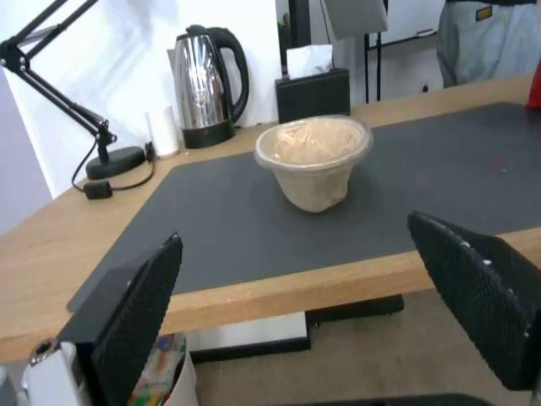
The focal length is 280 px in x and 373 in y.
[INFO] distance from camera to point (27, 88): 84 centimetres
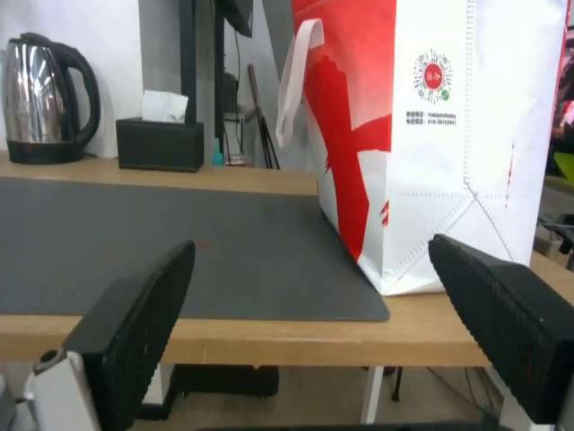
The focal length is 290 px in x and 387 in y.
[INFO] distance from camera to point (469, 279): 10 centimetres
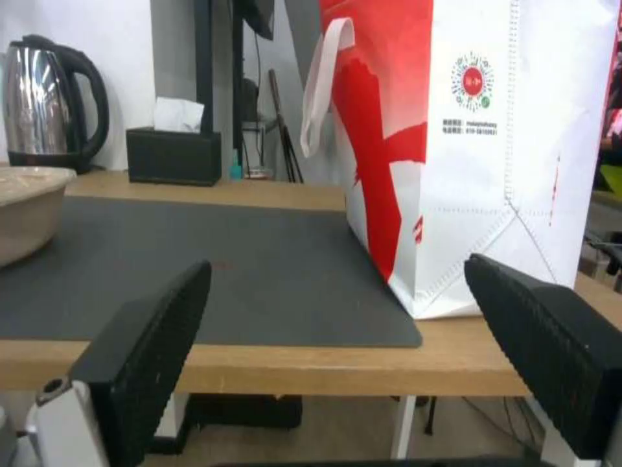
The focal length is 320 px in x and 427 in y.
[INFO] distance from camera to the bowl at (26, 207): 34 centimetres
